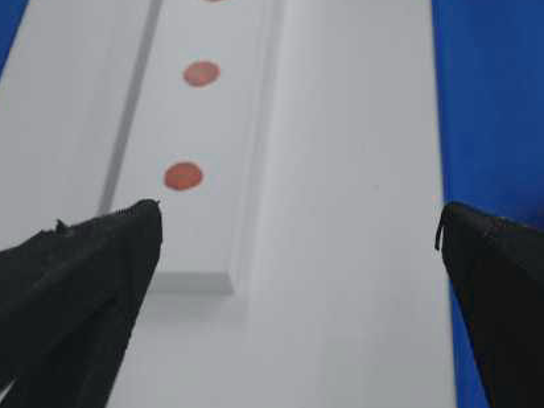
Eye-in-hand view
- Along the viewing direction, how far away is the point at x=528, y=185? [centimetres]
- 36.3 centimeters
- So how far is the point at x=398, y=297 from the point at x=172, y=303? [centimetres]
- 9.1 centimeters
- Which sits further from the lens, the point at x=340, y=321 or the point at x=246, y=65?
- The point at x=246, y=65
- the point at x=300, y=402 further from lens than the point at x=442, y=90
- No
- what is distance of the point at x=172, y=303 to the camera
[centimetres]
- 34.3 centimeters
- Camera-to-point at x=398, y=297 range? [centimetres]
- 33.3 centimeters
